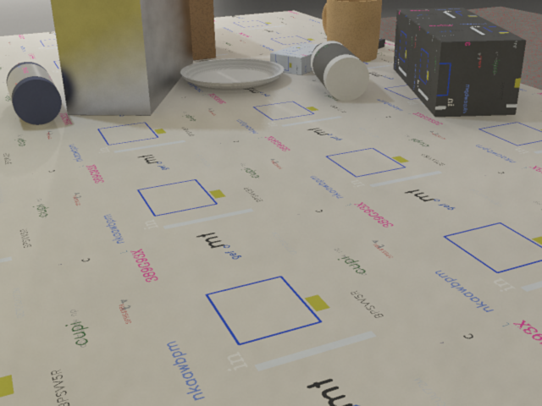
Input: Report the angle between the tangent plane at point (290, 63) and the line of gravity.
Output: approx. 0 deg
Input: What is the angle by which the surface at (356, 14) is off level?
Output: approx. 90 deg
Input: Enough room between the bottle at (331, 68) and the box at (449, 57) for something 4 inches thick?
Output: no
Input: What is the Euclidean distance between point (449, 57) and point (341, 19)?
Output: approx. 11 inches
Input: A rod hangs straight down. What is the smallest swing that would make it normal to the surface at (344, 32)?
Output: approx. 88 deg
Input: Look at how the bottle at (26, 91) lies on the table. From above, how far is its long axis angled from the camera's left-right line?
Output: approx. 66 deg
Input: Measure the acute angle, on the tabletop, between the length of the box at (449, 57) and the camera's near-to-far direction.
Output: approx. 2 deg
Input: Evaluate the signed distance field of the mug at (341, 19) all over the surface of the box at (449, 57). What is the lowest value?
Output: approx. 2 inches
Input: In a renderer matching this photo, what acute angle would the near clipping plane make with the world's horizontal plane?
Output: approx. 65 deg
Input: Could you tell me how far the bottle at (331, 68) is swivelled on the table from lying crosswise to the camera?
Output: approx. 82 deg
